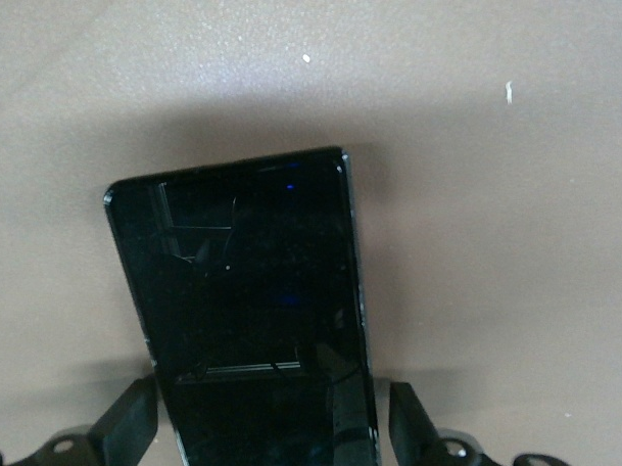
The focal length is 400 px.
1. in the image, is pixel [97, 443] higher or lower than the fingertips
lower
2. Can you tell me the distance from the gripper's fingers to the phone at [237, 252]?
75 mm
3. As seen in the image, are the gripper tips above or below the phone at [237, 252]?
below
